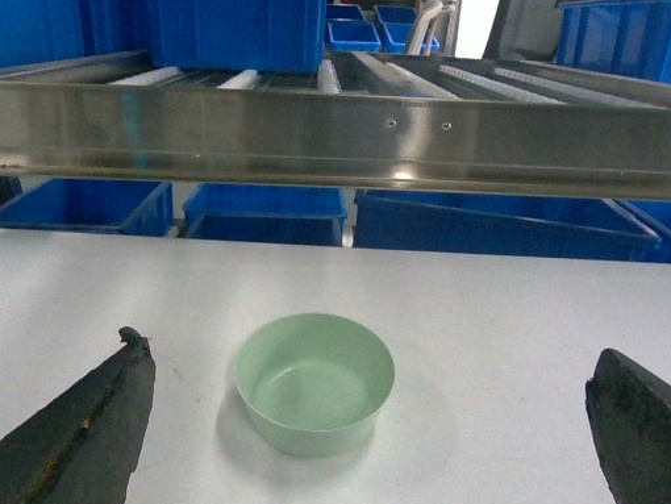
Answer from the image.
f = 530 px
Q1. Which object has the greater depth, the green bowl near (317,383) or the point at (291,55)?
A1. point at (291,55)

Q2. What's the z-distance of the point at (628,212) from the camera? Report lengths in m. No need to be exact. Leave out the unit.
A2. 0.90

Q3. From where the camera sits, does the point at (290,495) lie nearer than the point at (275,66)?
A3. Yes.

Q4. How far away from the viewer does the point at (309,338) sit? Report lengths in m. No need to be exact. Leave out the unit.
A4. 0.45

